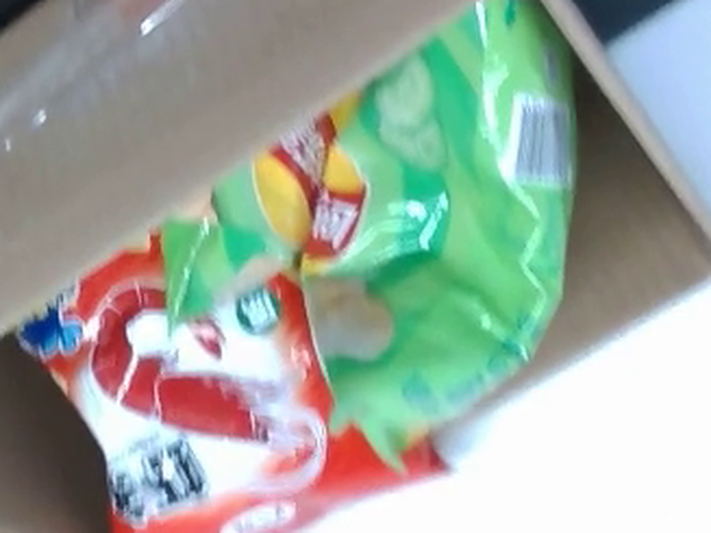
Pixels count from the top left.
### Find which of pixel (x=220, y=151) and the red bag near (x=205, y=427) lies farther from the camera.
the red bag near (x=205, y=427)

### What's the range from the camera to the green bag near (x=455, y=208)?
around 473 millimeters

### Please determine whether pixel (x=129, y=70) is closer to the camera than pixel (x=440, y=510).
yes

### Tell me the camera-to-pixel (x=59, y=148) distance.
around 472 millimeters

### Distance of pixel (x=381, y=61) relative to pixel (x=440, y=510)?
around 250 millimeters

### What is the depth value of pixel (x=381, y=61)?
around 404 millimeters

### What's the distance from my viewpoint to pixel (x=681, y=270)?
around 554 millimeters

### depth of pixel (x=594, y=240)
around 581 millimeters

